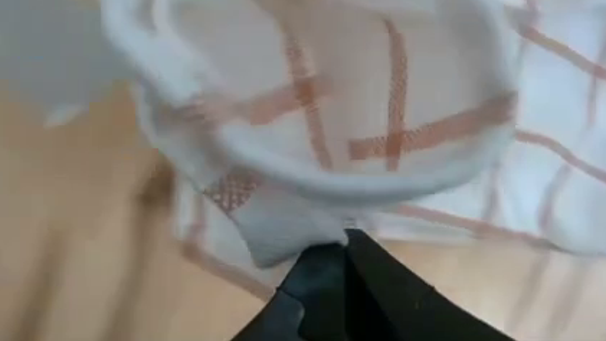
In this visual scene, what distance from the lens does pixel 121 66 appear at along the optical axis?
173 mm

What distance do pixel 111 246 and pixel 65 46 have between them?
7.9 cm

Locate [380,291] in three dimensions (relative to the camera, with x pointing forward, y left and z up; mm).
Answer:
(73, -12, -19)

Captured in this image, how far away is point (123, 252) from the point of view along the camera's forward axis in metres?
0.188

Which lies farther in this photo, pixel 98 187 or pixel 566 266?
pixel 566 266

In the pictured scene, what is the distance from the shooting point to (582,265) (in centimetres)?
31.6

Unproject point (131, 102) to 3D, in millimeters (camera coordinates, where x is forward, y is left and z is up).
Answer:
(177, 66, 26)

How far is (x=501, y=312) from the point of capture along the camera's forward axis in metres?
0.293

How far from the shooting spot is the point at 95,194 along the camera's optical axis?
0.179m

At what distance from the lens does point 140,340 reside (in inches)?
7.88

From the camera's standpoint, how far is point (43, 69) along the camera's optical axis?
0.535ft

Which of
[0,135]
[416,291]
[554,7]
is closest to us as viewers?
[416,291]

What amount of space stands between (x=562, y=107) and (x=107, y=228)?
232 mm

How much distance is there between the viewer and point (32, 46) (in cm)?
16.0

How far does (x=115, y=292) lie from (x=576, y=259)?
29.0 cm

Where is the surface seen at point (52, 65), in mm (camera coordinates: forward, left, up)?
(164, 90, 38)

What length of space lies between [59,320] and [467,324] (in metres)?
0.176

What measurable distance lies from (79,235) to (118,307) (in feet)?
0.118

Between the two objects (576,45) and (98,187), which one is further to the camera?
(576,45)

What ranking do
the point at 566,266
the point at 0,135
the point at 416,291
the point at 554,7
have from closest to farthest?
the point at 416,291, the point at 0,135, the point at 554,7, the point at 566,266

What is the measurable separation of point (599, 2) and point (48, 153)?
0.902 feet

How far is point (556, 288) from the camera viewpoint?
309 mm

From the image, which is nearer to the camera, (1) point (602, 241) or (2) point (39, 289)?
(2) point (39, 289)
